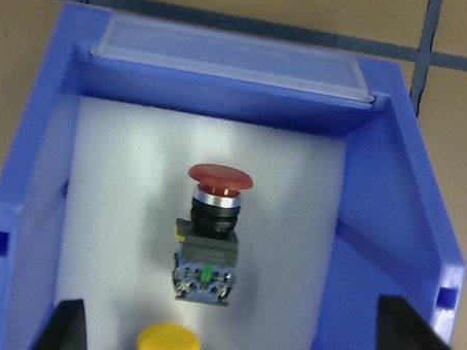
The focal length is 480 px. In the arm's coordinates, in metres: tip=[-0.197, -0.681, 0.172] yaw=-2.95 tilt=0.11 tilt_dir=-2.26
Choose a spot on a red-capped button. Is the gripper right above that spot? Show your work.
Red-capped button: pixel (217, 179)
Where the gripper would land: (197, 228)
Offset right in the picture ~ 0.012 m
Offset up in the picture ~ 0.029 m
Picture right, in the arm's axes = (cos(yaw), sin(yaw)) = (cos(-2.95), sin(-2.95)) = (-0.982, -0.190)
Picture up, in the arm's axes = (-sin(yaw), cos(yaw)) = (0.190, -0.982)
Move = offset right * picture right + offset up * picture up = 0.012 * (-0.982, -0.190) + 0.029 * (0.190, -0.982) = (-0.006, -0.031) m
Goal = tip + move = (-0.197, -0.681) + (-0.006, -0.031) = (-0.203, -0.712) m
Distance to move = sqrt((-0.006)**2 + (-0.031)**2) = 0.032 m
Lined up (within 0.02 m)? 0.032 >= 0.02, so no
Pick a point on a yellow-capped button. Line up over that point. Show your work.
Yellow-capped button: pixel (165, 344)
Where the gripper would land: (197, 228)
Offset right in the picture ~ -0.021 m
Offset up in the picture ~ -0.069 m
Picture right, in the arm's axes = (cos(yaw), sin(yaw)) = (cos(-2.95), sin(-2.95)) = (-0.982, -0.190)
Picture up, in the arm's axes = (-sin(yaw), cos(yaw)) = (0.190, -0.982)
Move = offset right * picture right + offset up * picture up = -0.021 * (-0.982, -0.190) + (-0.069) * (0.190, -0.982) = (0.008, 0.072) m
Goal = tip + move = (-0.197, -0.681) + (0.008, 0.072) = (-0.189, -0.609) m
Distance to move = sqrt(0.008**2 + 0.072**2) = 0.072 m
Lined up already (within 0.02 m)? 0.072 >= 0.02, so no
